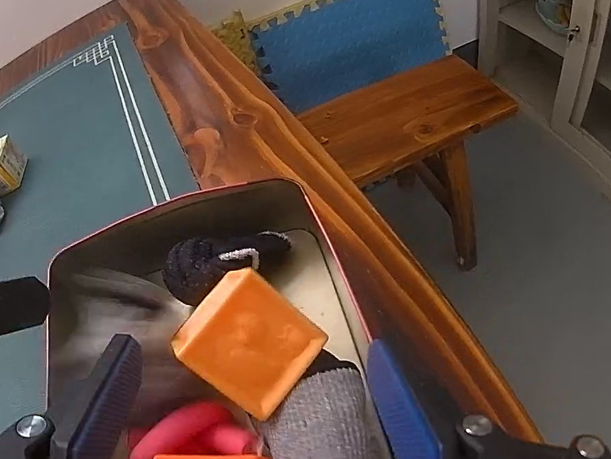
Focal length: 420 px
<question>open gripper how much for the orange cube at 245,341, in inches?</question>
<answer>2.3</answer>
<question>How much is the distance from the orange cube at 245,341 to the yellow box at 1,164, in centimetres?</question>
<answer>36.8</answer>
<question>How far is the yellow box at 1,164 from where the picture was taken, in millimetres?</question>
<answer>402</answer>
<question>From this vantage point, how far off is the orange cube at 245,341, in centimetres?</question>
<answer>19.1</answer>
